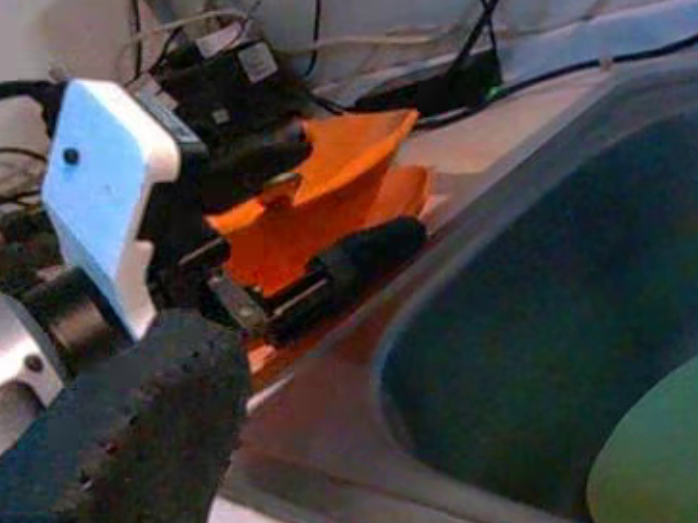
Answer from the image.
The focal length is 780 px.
[request] The surface at (56, 454) closer than the surface at (260, 375)?
(1) Yes
(2) No
[reply] 1
[request] What's the distance to the surface at (381, 306) from the camera position?
(1) 20.5 centimetres
(2) 34.6 centimetres
[reply] 2
[request] Find the distance between the surface at (339, 356) and the camera.
(1) 31.2 centimetres
(2) 22.3 centimetres
(3) 43.8 centimetres
[reply] 1
[request] How far does the surface at (245, 195) lie from the point of view of this shot?
(1) 77.6 centimetres
(2) 31.8 centimetres
(3) 49.7 centimetres
(4) 20.3 centimetres
[reply] 2
[request] Depth check: is the surface at (293, 389) in front of the surface at (658, 512) from the camera's point of view?
(1) No
(2) Yes
[reply] 2
